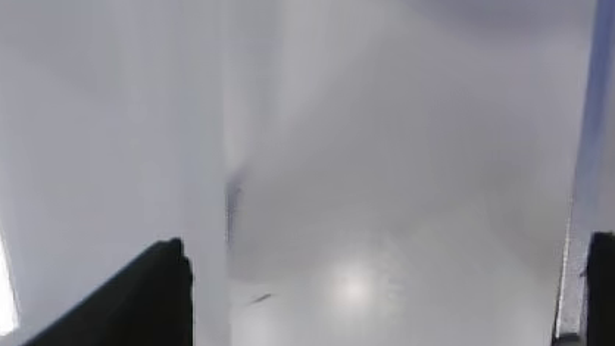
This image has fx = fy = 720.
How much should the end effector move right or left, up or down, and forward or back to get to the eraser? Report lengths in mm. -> Right by 3 millimetres / up by 11 millimetres / forward by 12 millimetres.
